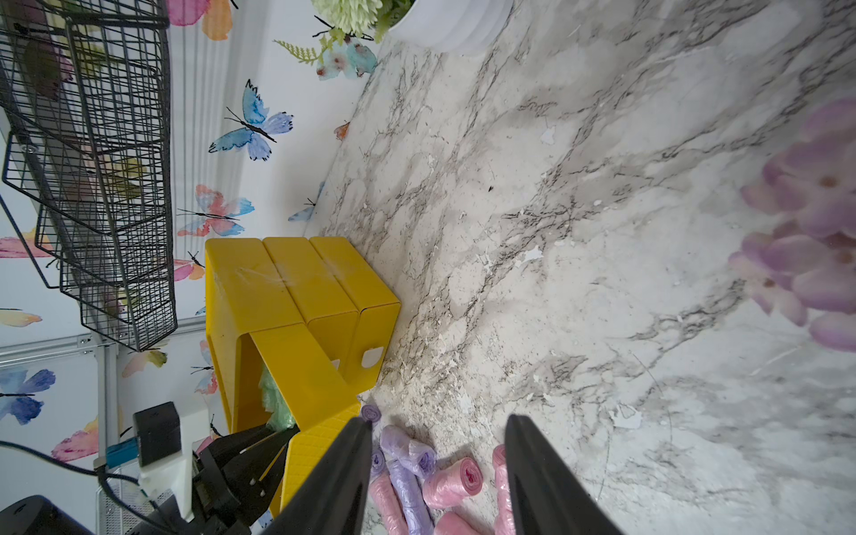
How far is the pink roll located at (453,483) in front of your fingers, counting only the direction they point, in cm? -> Approximately 15.7 centimeters.
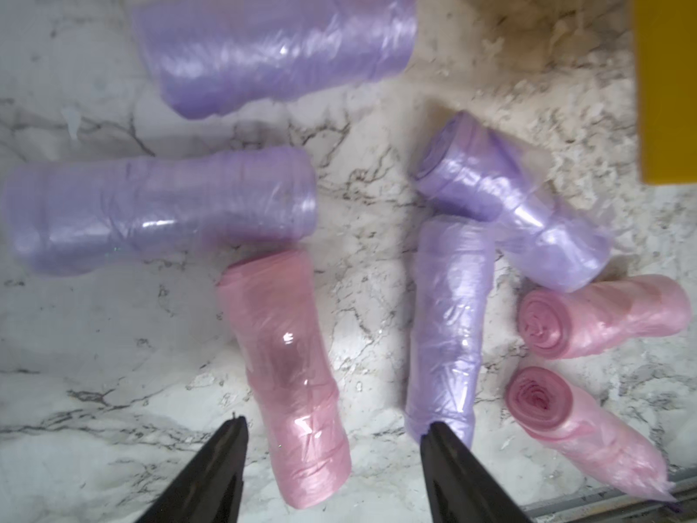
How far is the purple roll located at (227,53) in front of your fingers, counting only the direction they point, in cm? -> Approximately 5.8 centimeters.
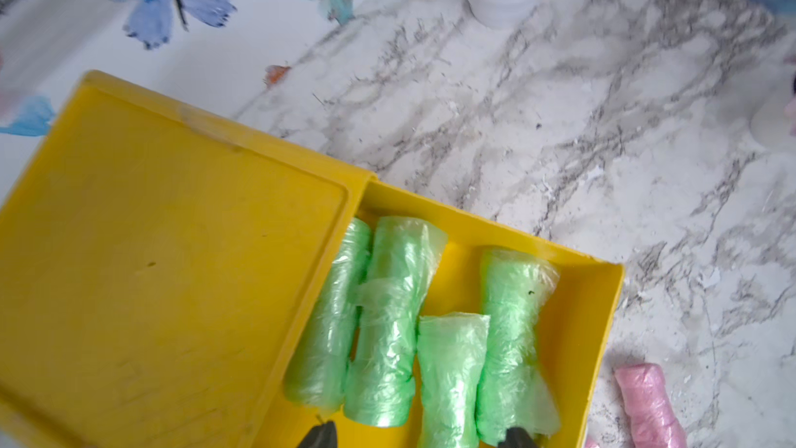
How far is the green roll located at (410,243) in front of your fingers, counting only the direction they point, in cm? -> Approximately 10.1 centimeters.
